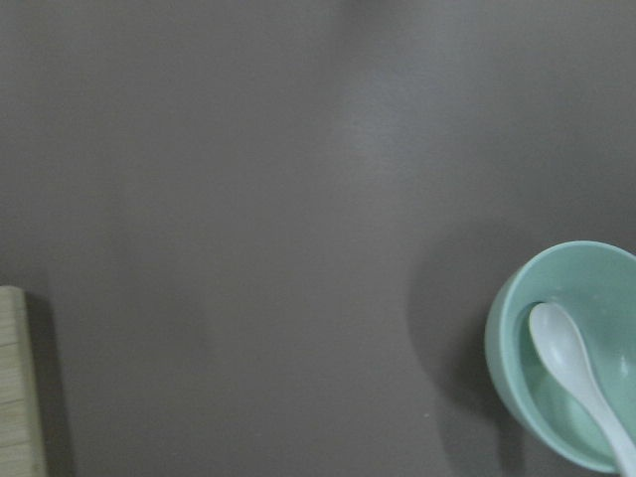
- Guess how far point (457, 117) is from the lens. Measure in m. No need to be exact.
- 0.36 m
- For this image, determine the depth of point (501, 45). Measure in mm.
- 385 mm
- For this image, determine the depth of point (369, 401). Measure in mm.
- 296 mm
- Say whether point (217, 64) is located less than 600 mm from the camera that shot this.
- yes
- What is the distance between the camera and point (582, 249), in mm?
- 289 mm
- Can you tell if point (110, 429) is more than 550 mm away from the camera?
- no
